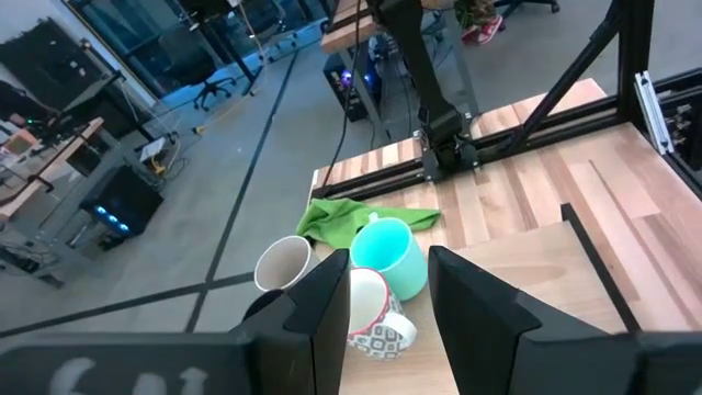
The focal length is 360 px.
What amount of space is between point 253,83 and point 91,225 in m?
2.714

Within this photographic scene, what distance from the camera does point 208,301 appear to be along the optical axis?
88.04 inches

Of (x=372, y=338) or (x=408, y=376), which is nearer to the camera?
(x=372, y=338)

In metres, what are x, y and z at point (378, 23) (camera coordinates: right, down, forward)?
(0.042, -0.304, 0.606)

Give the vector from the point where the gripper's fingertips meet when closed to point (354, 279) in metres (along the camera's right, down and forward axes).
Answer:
(-0.010, 0.074, 0.312)

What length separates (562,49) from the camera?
7.705 feet

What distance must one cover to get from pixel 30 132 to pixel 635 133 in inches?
165.72

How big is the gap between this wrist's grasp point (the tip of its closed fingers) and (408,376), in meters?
0.374

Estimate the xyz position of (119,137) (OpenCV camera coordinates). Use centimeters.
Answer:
(-304.4, -81.8, 454.7)

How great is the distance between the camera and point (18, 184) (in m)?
2.757

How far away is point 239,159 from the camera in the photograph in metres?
3.473

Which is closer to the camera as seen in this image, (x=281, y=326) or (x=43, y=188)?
(x=281, y=326)

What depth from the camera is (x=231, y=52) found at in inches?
193.18

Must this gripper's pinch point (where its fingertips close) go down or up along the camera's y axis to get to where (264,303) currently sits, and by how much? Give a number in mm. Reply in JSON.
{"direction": "down", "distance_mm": 105}

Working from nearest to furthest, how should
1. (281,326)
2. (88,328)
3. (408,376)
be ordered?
(281,326) → (408,376) → (88,328)

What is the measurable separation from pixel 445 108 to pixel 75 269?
4.020 m

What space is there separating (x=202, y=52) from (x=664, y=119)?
5267 millimetres

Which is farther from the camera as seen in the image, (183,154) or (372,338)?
(183,154)

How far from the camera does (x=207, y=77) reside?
5064 millimetres

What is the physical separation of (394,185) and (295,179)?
1962 mm

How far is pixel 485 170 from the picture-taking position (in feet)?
2.619

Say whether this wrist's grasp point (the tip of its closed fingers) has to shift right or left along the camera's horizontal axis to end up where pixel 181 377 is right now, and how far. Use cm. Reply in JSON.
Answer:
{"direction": "left", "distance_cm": 2.8}

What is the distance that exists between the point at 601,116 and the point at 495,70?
199.2 centimetres

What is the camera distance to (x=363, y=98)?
2187 mm

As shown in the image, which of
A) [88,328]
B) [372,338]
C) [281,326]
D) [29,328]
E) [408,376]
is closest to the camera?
[281,326]

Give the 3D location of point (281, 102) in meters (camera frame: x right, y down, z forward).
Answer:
(-0.824, -1.106, 3.990)

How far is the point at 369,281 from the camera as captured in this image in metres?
0.412
